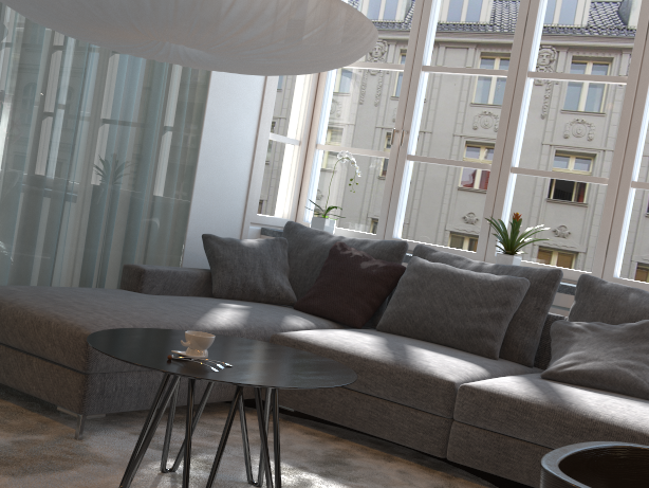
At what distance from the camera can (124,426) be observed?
3.68 m

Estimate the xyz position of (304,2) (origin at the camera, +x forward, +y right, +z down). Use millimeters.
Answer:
(2939, -59, -746)

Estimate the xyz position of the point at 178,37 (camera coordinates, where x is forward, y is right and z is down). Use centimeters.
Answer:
(312, -48, -67)

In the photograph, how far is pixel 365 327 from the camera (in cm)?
485

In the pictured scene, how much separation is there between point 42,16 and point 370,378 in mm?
1833

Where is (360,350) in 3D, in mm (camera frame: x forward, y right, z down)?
(3924, 155, 451)

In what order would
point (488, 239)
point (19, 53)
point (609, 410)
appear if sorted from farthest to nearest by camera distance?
1. point (488, 239)
2. point (19, 53)
3. point (609, 410)

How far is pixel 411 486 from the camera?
345 cm

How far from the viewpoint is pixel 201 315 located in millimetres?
4056

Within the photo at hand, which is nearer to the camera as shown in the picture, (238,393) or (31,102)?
(238,393)

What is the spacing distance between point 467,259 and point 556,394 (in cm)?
129

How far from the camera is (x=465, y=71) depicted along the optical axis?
17.7ft

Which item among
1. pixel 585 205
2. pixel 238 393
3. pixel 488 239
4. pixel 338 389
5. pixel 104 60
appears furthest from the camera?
pixel 585 205

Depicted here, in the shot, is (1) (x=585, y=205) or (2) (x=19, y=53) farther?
(1) (x=585, y=205)

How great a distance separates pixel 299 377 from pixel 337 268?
2.09 metres

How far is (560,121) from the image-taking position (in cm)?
6214

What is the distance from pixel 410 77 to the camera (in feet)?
18.4

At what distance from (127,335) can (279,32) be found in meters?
1.09

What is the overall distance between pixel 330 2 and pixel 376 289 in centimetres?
197

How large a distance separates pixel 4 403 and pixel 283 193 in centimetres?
3901

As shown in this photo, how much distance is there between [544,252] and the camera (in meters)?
61.9

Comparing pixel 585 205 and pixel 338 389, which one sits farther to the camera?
pixel 585 205

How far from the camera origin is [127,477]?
2.86 meters
